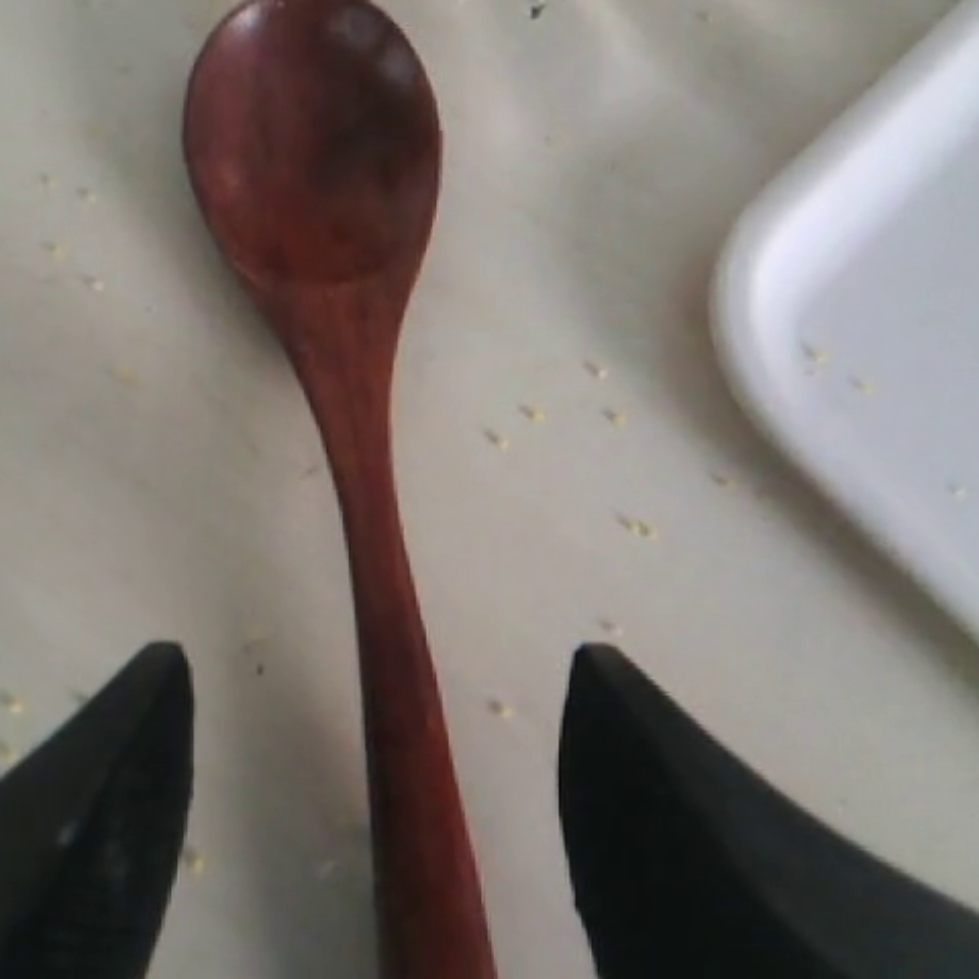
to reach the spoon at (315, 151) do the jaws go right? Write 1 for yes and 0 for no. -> 0
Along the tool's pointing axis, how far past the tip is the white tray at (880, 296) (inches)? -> 3.0 in
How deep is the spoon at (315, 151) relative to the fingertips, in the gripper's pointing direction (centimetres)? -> 6.8 cm
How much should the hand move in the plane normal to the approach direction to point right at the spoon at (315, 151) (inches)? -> left by 0.4 in / up by 2.3 in
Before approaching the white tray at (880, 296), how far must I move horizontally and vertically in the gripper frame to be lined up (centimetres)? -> right by 8.9 cm / up by 3.4 cm
